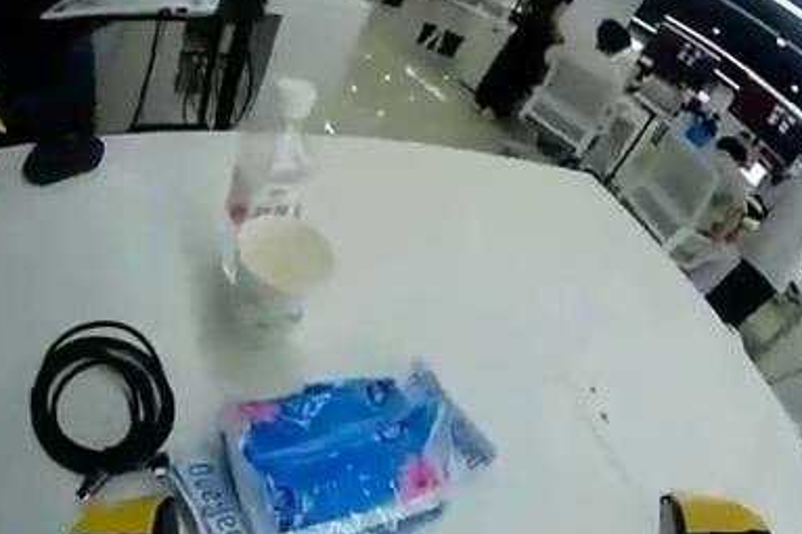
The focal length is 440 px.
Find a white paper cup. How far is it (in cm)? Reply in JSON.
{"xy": [285, 258], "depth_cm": 29.3}
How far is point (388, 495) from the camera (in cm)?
26.5
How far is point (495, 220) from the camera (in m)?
0.620
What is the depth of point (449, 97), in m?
3.490
